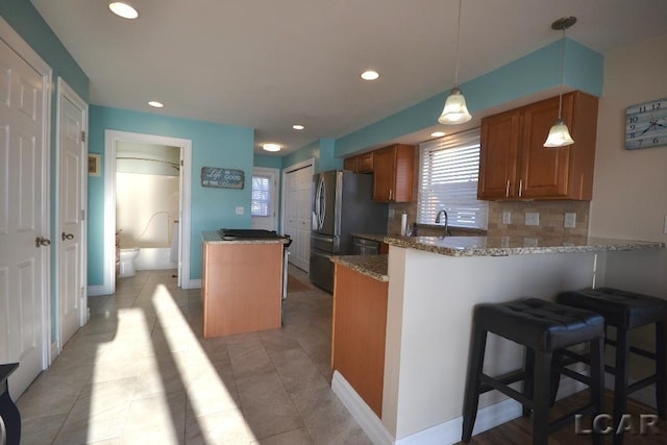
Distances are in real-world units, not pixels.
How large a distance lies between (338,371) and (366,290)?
0.68 m

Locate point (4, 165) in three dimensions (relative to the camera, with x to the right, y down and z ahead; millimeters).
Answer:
(-1763, -307, 1629)

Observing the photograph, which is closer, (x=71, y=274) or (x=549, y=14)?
(x=549, y=14)

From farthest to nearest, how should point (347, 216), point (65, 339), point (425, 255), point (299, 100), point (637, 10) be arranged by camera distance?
point (347, 216) → point (299, 100) → point (65, 339) → point (637, 10) → point (425, 255)

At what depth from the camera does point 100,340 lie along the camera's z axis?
2.59 m

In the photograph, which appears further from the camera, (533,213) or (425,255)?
(533,213)

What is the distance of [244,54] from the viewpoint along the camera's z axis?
235 centimetres

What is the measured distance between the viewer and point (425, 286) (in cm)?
143

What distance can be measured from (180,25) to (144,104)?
2087mm

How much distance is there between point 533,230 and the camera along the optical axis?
101 inches

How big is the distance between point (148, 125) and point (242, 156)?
1235 mm

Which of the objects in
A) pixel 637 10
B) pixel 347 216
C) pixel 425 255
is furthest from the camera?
pixel 347 216

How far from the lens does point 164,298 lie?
379cm

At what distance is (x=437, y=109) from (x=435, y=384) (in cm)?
241

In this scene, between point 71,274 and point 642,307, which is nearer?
point 642,307

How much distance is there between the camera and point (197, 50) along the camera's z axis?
2.31m

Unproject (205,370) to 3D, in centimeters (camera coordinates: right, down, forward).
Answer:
(-92, 106, 218)

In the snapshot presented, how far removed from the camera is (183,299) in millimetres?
3785

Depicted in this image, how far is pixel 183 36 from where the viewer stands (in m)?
2.14

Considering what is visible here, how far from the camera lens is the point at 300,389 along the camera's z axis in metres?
1.99

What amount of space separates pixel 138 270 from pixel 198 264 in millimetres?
1754

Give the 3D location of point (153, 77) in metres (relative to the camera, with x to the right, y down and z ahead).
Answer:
(-1.68, -1.35, 2.84)

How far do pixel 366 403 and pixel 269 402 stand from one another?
0.60 metres
